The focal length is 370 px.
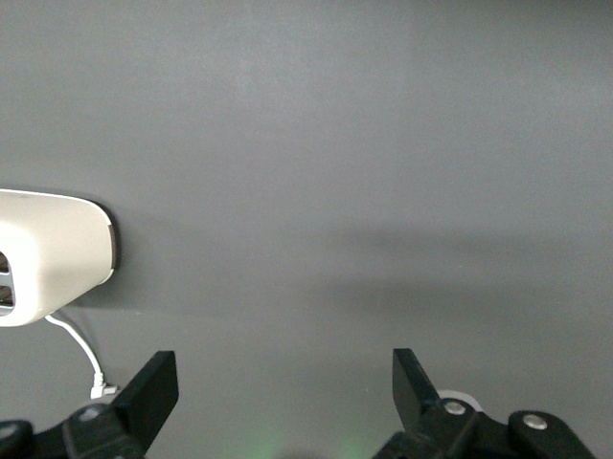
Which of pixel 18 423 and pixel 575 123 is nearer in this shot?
pixel 18 423

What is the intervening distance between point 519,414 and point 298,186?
441mm

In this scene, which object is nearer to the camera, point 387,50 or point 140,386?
point 140,386

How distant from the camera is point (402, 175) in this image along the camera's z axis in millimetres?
506

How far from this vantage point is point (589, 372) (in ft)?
1.846

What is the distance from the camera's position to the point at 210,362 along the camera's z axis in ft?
1.985

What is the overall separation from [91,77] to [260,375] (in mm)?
504

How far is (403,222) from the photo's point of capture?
0.522 meters

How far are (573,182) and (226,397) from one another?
61.5 cm

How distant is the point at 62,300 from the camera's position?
18.05 inches

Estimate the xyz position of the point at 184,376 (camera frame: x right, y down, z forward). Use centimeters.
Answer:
(-20.9, 23.8, 61.6)

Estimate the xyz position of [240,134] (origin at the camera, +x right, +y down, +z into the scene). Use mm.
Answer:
(-94, -136, 506)

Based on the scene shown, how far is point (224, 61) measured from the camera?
484 millimetres

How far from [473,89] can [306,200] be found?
0.856 ft

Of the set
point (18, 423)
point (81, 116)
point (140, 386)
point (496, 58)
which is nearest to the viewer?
point (18, 423)

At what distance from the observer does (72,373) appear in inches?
24.84

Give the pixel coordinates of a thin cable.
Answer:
[79, 339]

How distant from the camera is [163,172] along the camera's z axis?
0.527 meters
